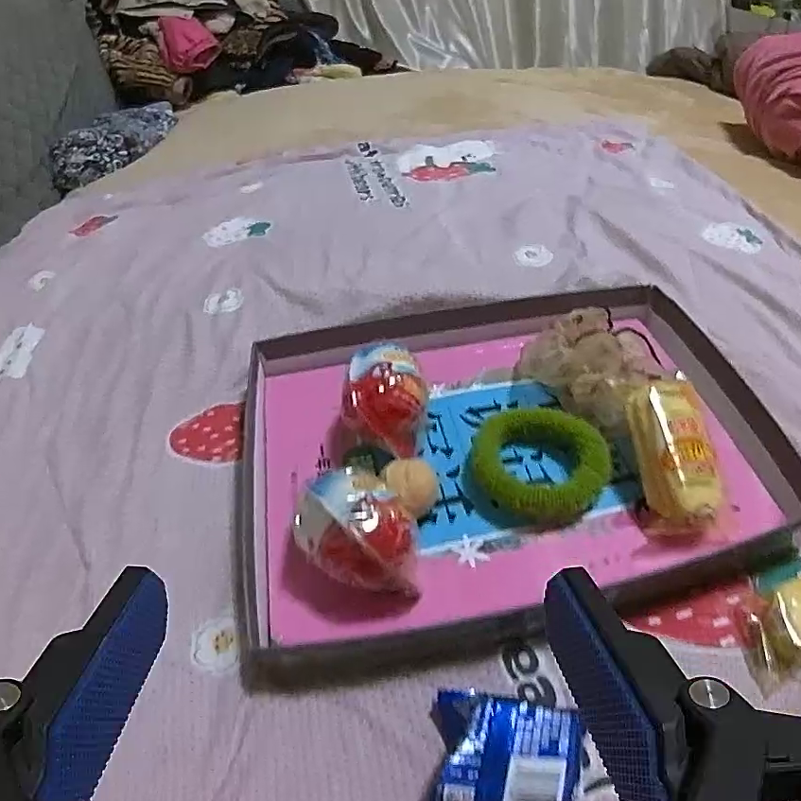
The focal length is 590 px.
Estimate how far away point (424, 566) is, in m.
0.29
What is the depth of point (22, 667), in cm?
24.7
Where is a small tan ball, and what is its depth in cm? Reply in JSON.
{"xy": [413, 483], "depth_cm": 29.4}
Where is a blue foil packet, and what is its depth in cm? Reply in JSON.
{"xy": [502, 777], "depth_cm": 18.4}
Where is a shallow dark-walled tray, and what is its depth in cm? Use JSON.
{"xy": [730, 375], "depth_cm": 32.3}
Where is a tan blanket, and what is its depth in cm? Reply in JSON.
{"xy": [559, 96], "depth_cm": 103.0}
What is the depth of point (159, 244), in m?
0.60
